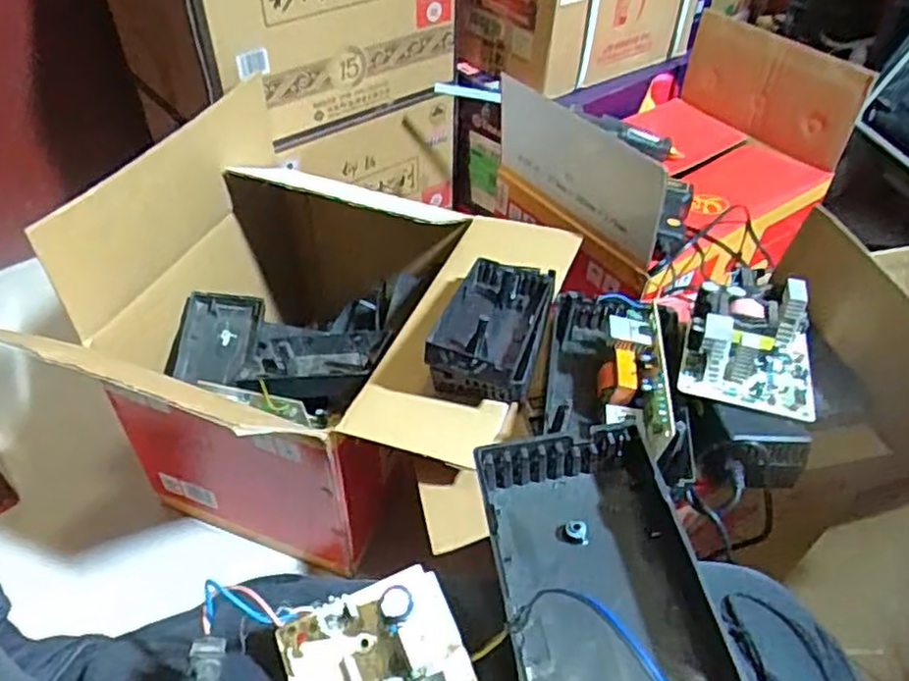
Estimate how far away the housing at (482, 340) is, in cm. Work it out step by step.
Endpoints: (504, 264), (469, 400)
Real size: about 13.8 cm
Size in pixels = sqrt((504 - 469)^2 + (400 - 264)^2) = 140 px
Focal length: about 700 px
Distance from the camera = focal length * real size / size in pixels = 700 * 13.8 / 140 = 69.0 cm
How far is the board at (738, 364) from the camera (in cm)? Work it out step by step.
Endpoints: (747, 269), (747, 487)
Real size: about 19.7 cm
Size in pixels = 487 - 269 = 218 px
Distance from the camera = focal length * real size / size in pixels = 700 * 19.7 / 218 = 63.3 cm
